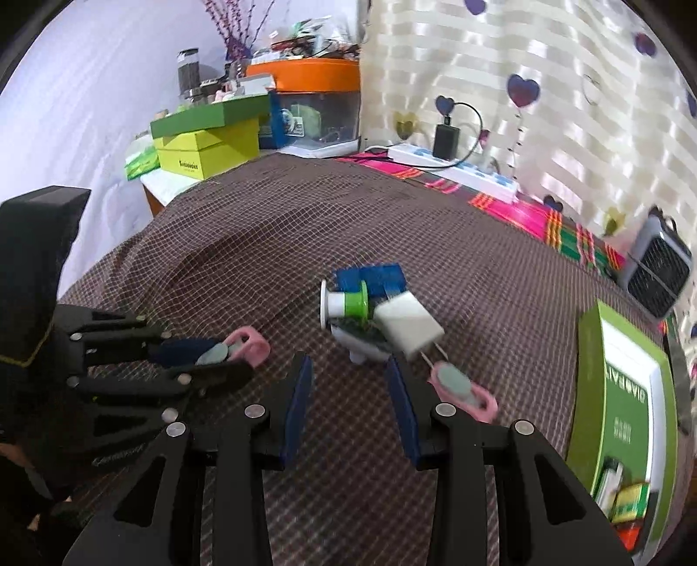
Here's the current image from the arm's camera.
Q1. What depth would a depth sensor at the camera report for the white charger plug at x=407, y=327? (Unit: cm) No need to be exact. Leave out the unit.
A1. 17

Q2. I want the one farther from the camera, the blue box at x=374, y=278 or the white power strip at x=458, y=167.
A2. white power strip

Q3. Estimate depth: the orange-lidded bin at x=314, y=87. (Unit: cm) No need to be exact. Leave out the unit.
A3. 42

Q4. Estimate depth: the surface at x=190, y=292. (Unit: cm) No need to be exact. Leave out the unit.
A4. 21

Q5. Quick one: depth of the surface at x=383, y=218? (Unit: cm) No need to be exact. Leave out the unit.
A5. 30

